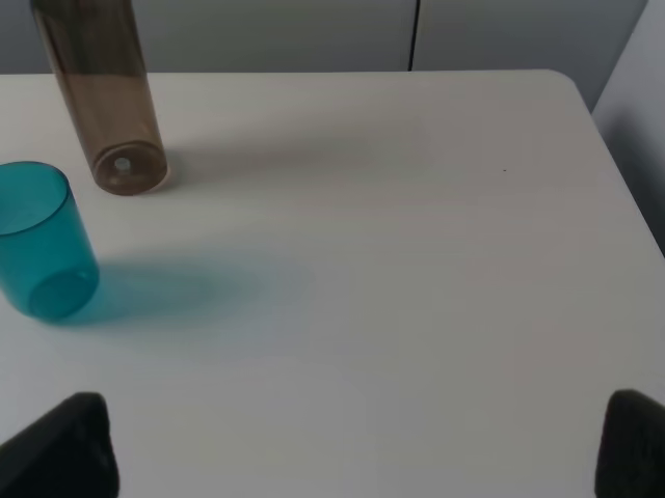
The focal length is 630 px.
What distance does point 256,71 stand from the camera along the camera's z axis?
0.760 meters

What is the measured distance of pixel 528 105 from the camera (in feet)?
2.029

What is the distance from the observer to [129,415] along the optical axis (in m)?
0.395

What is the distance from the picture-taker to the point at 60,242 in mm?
399

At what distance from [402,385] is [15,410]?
0.243 m

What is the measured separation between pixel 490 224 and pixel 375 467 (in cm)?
22.6

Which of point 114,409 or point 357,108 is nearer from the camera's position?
point 114,409

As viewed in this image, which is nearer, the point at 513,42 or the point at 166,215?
the point at 166,215

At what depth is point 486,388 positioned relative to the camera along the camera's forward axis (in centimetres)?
41.7

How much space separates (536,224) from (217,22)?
424 millimetres

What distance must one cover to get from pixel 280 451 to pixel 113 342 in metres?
0.137

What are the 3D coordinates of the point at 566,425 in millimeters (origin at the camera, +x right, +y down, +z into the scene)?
(146, 111, 403)

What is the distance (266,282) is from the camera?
1.530ft

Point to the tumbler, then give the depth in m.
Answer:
[41, 242], 0.388 m

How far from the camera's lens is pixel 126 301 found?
1.479 ft

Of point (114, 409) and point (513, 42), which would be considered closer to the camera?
point (114, 409)

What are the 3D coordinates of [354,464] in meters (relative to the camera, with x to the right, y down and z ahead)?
(0.012, 0.128, 0.380)

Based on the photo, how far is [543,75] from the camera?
652 mm
